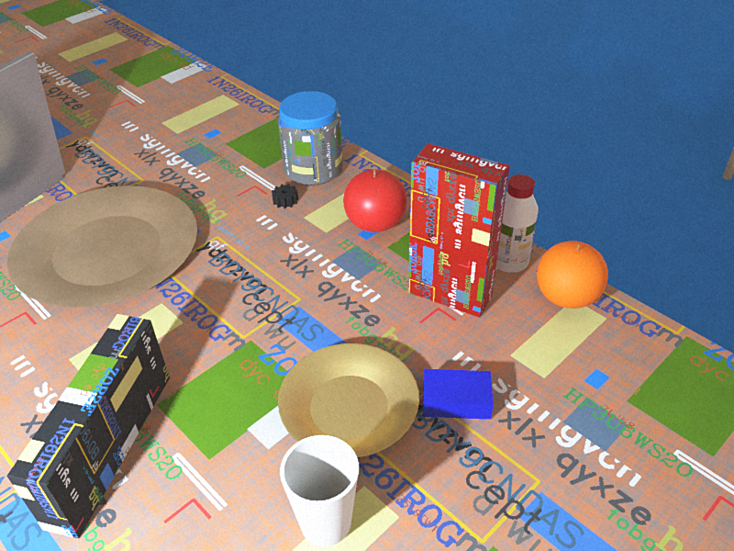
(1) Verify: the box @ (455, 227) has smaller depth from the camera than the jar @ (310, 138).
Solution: yes
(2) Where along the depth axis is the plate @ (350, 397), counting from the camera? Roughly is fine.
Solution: 772 mm
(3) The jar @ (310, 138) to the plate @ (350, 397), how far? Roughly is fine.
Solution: 387 mm
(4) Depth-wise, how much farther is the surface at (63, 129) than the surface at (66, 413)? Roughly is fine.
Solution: 523 mm
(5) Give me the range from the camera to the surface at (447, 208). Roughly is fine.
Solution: 774 mm
